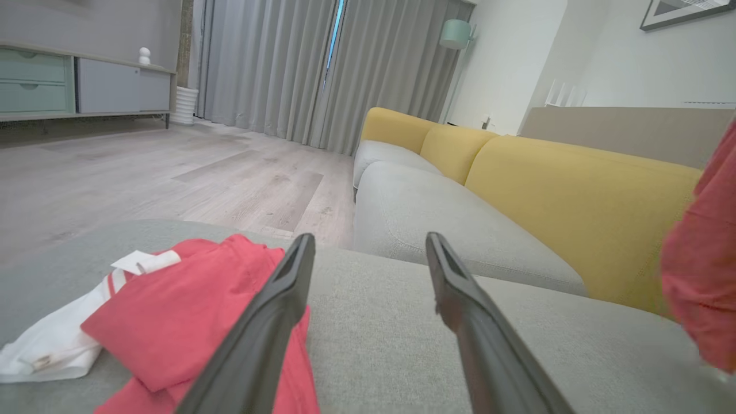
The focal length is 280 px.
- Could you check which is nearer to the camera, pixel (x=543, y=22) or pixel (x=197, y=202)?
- pixel (x=197, y=202)
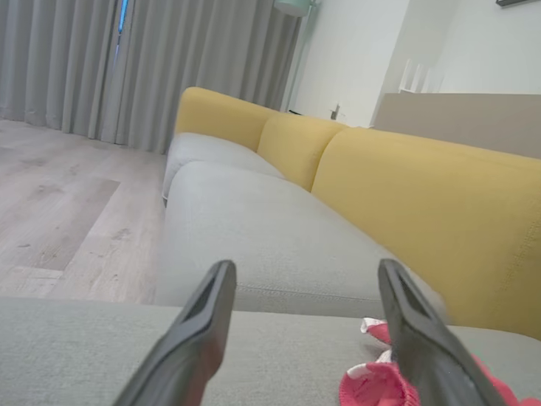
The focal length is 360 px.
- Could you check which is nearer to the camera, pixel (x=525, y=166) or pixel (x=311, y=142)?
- pixel (x=525, y=166)
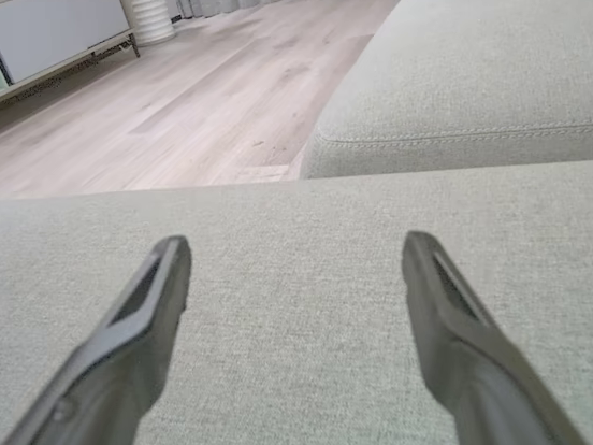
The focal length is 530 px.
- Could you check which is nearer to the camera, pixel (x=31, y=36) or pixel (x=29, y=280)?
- pixel (x=29, y=280)
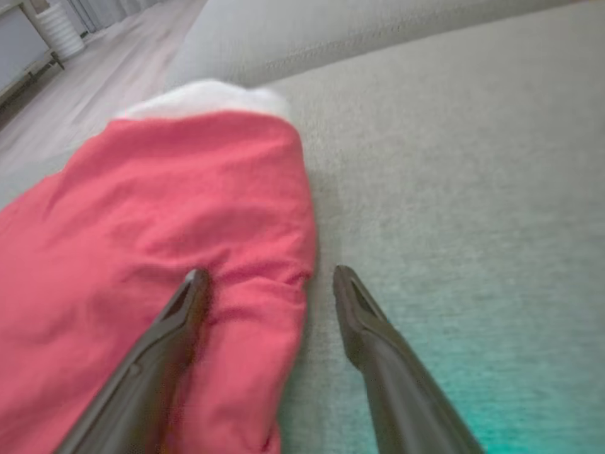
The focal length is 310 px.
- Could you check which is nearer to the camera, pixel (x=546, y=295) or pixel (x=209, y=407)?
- pixel (x=209, y=407)
